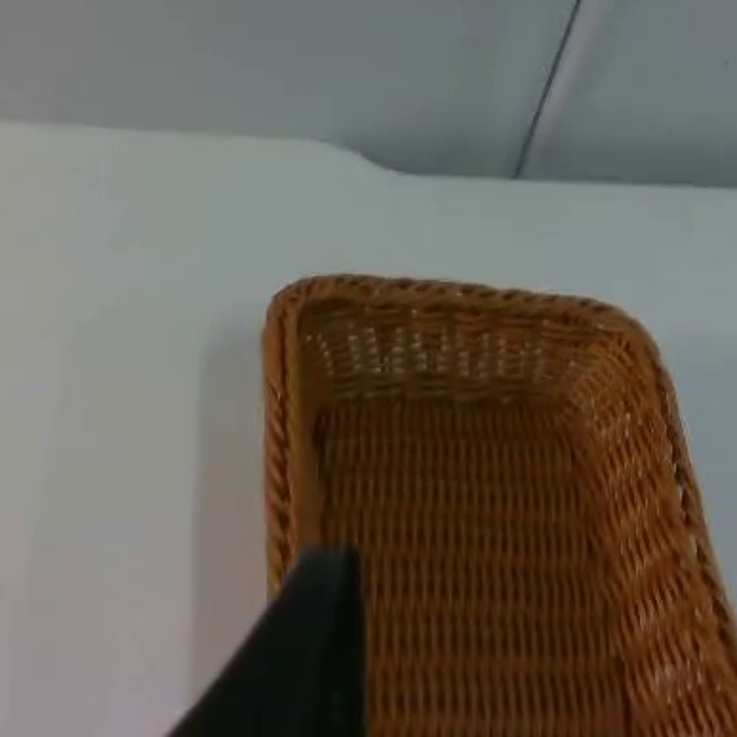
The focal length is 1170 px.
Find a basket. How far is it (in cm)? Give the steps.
Position in the image: (303, 395)
Opposite edges: (267, 506), (701, 506)
Span in pixels = 701 − 267 = 434 px
Physical span ≈ 18.8 cm
Depth = focal length × physical span ÷ span in pixels = 1170 × 18.8 ÷ 434 = 50.7 cm
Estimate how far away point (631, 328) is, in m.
0.57
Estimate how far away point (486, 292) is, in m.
0.56
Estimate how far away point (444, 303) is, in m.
0.55
